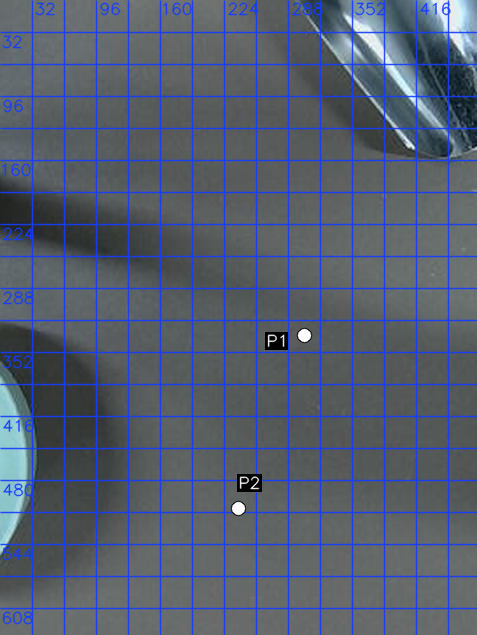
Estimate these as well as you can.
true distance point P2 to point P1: 9.0 centimeters
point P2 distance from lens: 39.3 centimeters
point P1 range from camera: 38.6 centimeters
